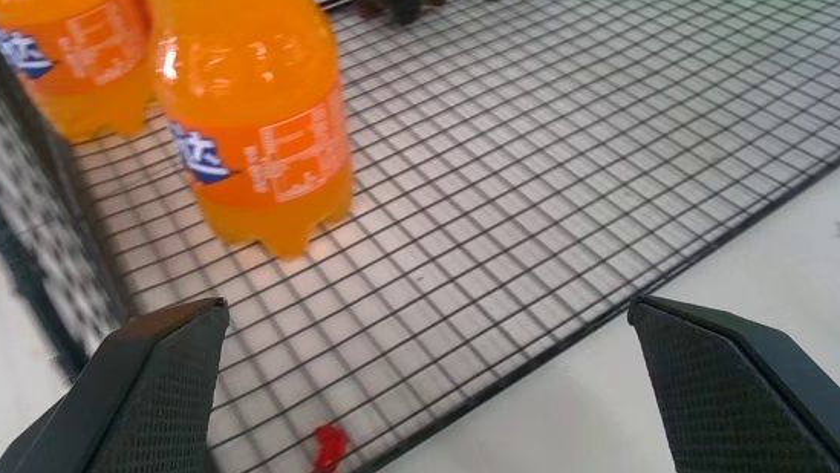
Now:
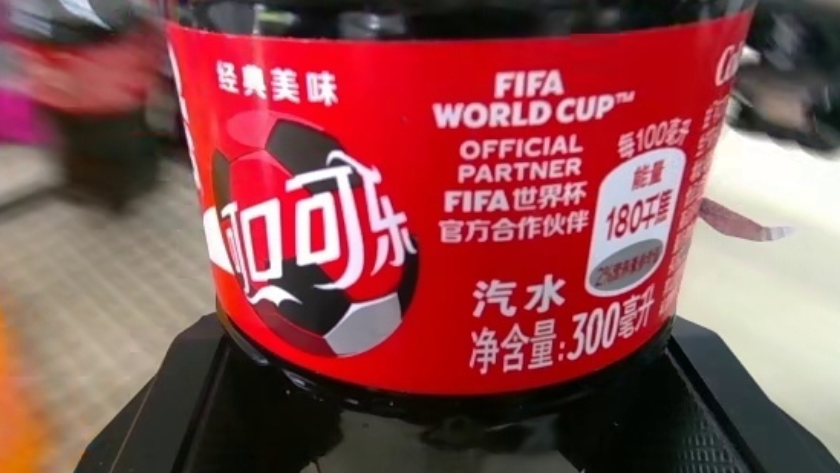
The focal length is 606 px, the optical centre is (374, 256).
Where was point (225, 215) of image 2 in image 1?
moved
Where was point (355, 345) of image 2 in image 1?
out of view
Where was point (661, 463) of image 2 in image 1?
on the gripper
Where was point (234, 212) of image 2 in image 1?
moved
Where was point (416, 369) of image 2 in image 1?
out of view
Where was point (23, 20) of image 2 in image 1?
out of view
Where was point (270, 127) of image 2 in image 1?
out of view
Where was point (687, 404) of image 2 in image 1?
on the gripper
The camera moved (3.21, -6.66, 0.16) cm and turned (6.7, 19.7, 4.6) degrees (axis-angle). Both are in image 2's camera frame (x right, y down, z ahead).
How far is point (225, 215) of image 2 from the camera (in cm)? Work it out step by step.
In image 1: it moved, so can't triangulate
Depth ≈ 6.3 cm
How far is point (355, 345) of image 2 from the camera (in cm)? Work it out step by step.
In image 1: out of view, so can't triangulate
Depth ≈ 5.9 cm
